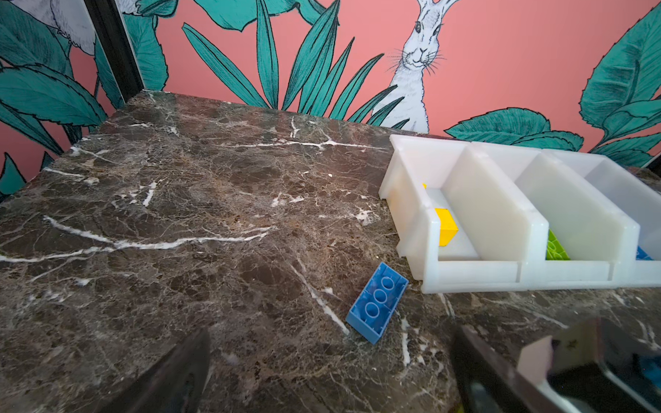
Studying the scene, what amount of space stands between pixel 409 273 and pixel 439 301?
0.127 feet

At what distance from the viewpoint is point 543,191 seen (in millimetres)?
355

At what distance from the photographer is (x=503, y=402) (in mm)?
71

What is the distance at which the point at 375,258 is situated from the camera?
0.945ft

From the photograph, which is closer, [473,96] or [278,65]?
[278,65]

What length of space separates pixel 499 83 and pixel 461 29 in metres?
0.14

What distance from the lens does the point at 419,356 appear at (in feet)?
0.74

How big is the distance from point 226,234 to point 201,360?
198 millimetres

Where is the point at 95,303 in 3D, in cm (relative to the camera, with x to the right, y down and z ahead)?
(-20.0, 7.7, 20.8)

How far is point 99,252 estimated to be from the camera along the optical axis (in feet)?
0.78

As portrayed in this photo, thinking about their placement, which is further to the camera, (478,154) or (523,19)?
(523,19)

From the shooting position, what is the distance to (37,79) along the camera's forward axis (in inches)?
12.45

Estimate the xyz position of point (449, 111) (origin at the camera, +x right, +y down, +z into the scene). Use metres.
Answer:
(0.256, -0.193, 0.529)

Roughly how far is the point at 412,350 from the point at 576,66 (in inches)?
23.58

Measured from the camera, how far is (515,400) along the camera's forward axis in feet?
0.22

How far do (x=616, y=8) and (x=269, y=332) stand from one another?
0.70m

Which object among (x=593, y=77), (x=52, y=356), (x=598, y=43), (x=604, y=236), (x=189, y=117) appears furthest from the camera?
(x=593, y=77)

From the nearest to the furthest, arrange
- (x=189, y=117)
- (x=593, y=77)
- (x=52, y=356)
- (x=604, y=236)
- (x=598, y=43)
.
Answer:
(x=52, y=356)
(x=604, y=236)
(x=189, y=117)
(x=598, y=43)
(x=593, y=77)

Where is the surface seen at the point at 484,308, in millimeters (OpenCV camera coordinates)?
(165, 102, 269)

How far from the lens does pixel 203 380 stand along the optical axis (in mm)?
93

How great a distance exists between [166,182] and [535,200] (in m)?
0.52

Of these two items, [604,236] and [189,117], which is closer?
[604,236]

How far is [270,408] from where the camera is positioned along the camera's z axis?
184mm
